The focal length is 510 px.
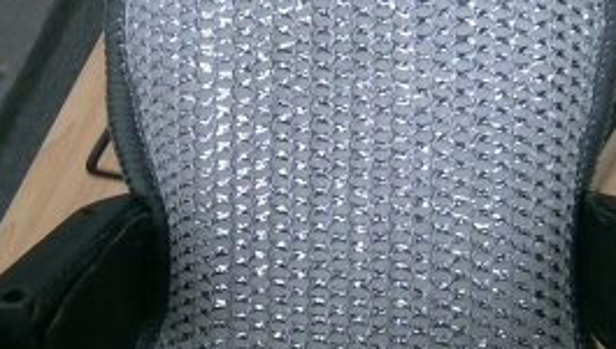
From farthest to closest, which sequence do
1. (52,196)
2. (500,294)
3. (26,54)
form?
(26,54), (52,196), (500,294)

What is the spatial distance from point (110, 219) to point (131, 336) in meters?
0.02

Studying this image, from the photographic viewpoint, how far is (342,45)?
0.271 feet

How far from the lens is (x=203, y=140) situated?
83mm

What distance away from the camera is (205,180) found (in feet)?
0.27

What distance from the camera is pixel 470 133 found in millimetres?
82

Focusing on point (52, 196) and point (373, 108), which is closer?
point (373, 108)

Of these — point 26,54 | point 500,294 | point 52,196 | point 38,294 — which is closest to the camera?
point 38,294

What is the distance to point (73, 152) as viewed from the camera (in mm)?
350

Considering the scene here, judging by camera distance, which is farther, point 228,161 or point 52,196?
point 52,196

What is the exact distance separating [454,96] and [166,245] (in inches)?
2.11

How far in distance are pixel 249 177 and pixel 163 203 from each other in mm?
16

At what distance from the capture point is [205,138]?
83 millimetres

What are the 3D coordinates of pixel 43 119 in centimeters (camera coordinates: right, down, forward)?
(-62.0, -12.7, 117.5)

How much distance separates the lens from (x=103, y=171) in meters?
0.34

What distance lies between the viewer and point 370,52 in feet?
0.27

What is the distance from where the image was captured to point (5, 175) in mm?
1194

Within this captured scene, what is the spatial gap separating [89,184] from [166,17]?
11.34 inches

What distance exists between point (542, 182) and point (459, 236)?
0.054 feet

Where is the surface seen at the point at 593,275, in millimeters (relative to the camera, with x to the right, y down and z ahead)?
(47, 17, 82)

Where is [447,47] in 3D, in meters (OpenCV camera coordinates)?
(0.022, -0.020, 0.082)

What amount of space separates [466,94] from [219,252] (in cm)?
4.8
